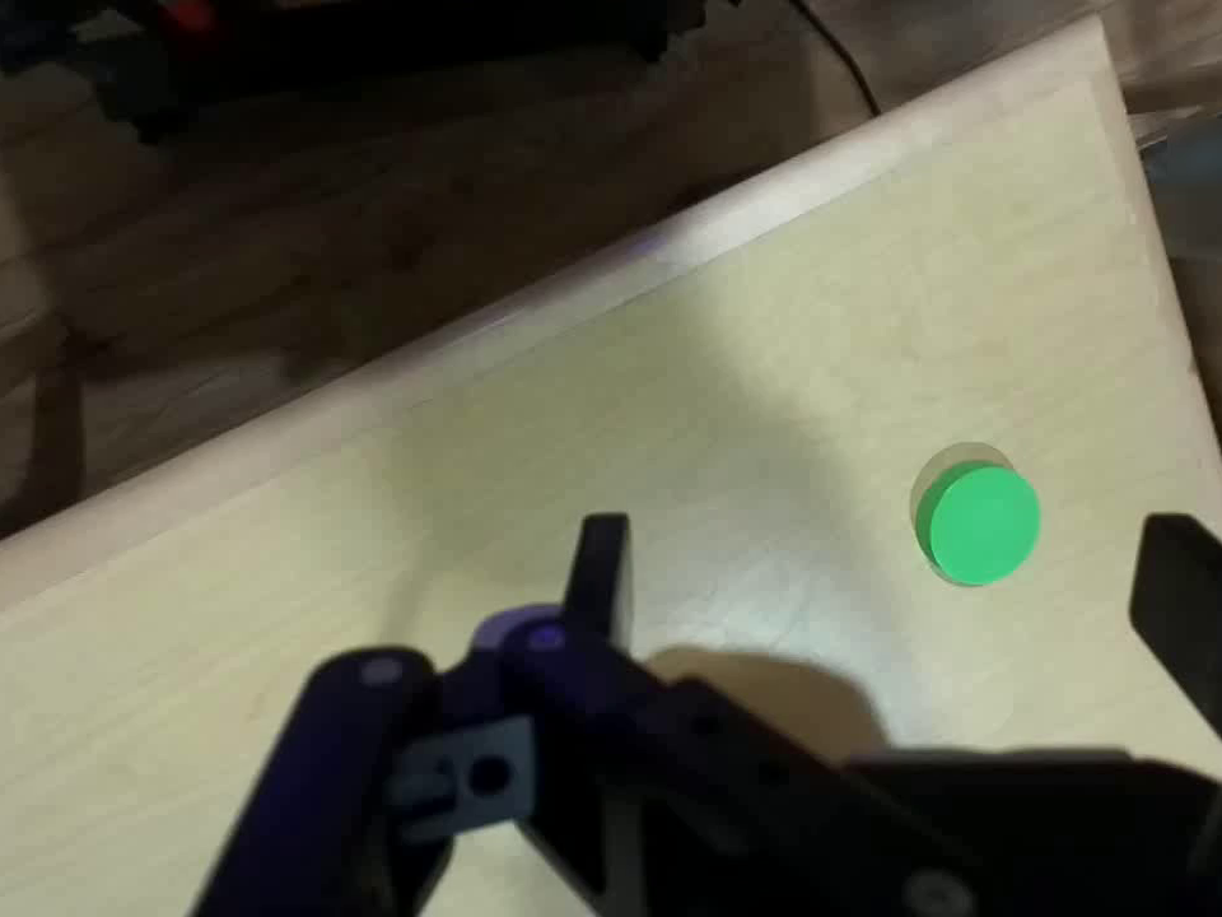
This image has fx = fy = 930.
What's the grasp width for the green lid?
Approximately 2.7 inches.
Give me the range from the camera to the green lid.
Approximately 20.9 inches.
